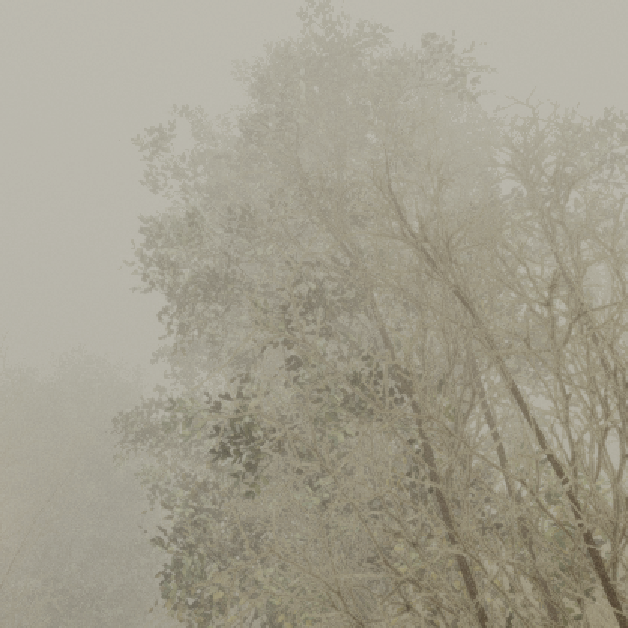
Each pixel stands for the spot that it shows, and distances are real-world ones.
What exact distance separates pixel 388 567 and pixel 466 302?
3202 millimetres

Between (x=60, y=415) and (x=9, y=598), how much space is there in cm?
884

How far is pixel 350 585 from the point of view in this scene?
5993 millimetres

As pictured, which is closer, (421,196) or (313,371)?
(313,371)

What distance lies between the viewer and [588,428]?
4.64 metres

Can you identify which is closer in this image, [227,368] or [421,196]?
[421,196]

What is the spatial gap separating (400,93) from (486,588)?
385 inches

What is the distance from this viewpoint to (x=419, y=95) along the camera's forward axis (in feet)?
51.1

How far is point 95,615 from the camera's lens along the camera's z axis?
2462 cm

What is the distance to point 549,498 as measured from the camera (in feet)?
24.2

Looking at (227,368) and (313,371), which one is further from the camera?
(227,368)

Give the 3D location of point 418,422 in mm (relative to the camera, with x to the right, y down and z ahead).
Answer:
(1372, 1402, 6820)

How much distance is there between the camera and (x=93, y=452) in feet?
84.9

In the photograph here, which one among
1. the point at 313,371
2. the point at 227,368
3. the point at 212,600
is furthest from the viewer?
the point at 227,368

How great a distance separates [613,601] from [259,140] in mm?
9294

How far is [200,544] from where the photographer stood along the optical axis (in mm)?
10808

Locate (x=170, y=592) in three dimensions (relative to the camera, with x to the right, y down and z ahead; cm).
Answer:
(-297, 555, 1035)

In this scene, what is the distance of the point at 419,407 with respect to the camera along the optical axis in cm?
758

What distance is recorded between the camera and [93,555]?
25.3 metres

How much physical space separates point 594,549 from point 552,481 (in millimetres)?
3663

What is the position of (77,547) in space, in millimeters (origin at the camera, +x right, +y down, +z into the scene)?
(-12833, 12305, 26741)

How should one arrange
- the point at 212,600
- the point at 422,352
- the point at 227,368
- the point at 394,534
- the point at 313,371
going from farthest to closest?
the point at 227,368
the point at 212,600
the point at 313,371
the point at 422,352
the point at 394,534

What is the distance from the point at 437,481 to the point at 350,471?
12.3 feet
